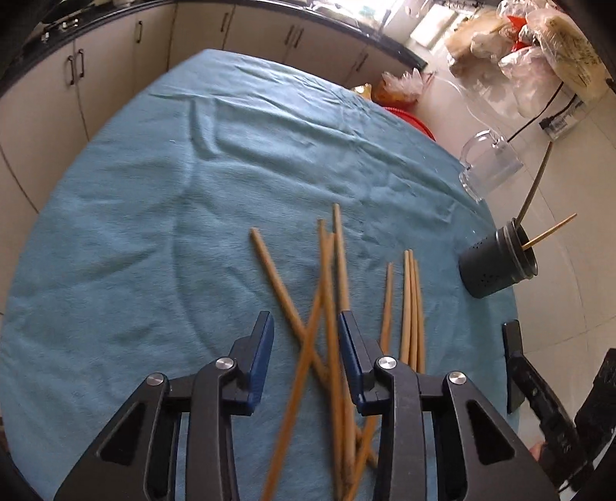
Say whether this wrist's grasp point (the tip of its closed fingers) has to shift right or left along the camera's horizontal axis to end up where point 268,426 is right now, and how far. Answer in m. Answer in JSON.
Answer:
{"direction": "left", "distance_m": 0.024}

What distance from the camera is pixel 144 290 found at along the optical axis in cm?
13.0

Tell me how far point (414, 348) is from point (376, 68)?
1397mm

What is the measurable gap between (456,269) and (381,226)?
0.442ft

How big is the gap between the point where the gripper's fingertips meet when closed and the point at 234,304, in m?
0.053

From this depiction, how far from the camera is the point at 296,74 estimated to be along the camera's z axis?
13.57 inches

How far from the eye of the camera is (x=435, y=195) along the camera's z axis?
32.8 centimetres

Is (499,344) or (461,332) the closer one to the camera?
(461,332)

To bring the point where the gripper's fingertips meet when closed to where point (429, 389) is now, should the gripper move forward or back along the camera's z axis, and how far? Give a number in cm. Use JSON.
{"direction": "back", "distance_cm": 6.6}

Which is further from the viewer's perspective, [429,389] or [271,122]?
[271,122]

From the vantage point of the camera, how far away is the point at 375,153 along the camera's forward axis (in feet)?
0.993

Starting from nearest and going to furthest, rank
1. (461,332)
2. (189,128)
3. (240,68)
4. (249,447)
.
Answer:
(249,447) < (189,128) < (461,332) < (240,68)

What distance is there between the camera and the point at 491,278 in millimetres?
233

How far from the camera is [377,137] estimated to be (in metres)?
0.331

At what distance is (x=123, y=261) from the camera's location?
130 millimetres

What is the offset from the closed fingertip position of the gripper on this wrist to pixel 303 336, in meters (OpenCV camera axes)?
(-0.002, 0.020, 0.026)

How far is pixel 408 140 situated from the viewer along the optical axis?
0.386 metres

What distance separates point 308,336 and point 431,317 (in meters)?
0.145

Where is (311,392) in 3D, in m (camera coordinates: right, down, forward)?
(0.004, 0.094, 0.145)

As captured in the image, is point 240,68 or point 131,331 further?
point 240,68

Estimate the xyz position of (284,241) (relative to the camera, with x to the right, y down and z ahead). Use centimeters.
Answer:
(-1.7, -1.2, 18.8)

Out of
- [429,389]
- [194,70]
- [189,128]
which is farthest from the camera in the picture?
[194,70]

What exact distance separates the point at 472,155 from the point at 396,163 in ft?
0.901

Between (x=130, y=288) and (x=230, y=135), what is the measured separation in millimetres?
177

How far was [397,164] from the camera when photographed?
1.040 ft

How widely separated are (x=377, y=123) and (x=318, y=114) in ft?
0.416

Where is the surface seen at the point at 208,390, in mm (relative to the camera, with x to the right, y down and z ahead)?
(-30, 42, 61)
